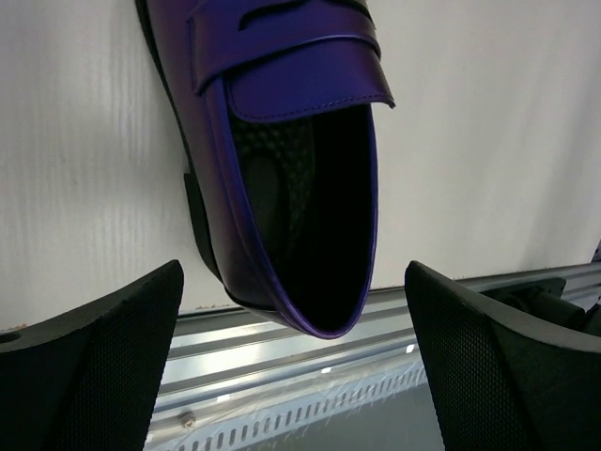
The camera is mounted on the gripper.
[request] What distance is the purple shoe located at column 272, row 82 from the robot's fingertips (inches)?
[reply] 3.1 inches
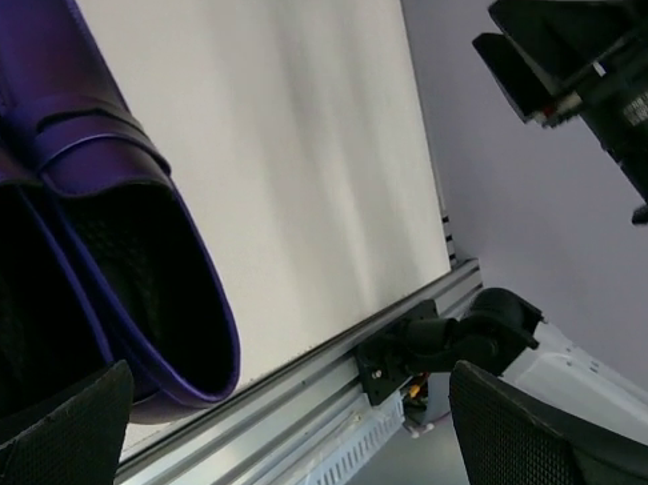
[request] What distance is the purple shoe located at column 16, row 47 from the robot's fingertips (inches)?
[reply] 8.5 inches
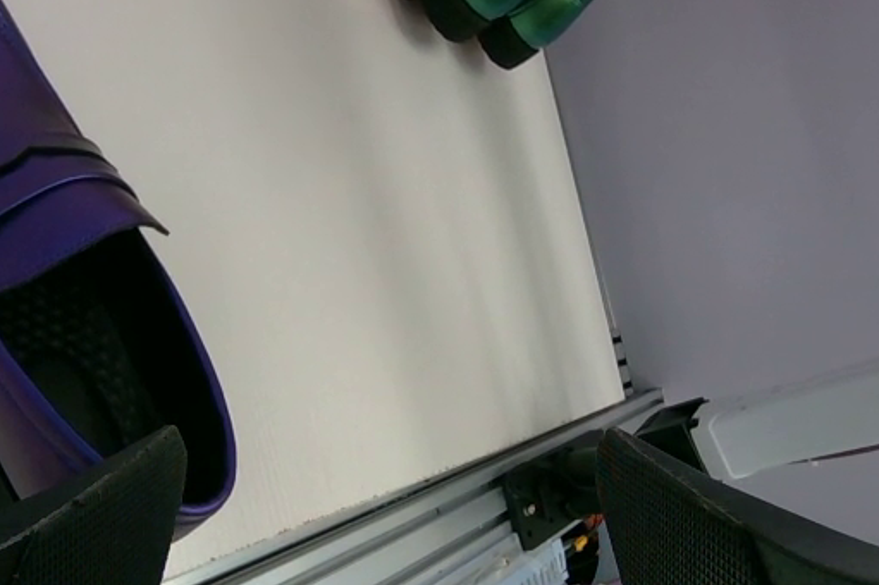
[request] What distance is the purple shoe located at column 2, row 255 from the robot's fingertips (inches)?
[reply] 7.1 inches
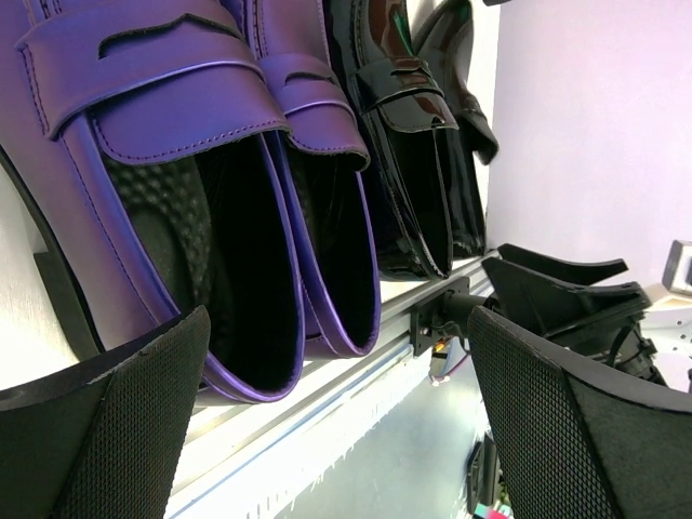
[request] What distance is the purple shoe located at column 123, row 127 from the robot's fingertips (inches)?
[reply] 3.9 inches
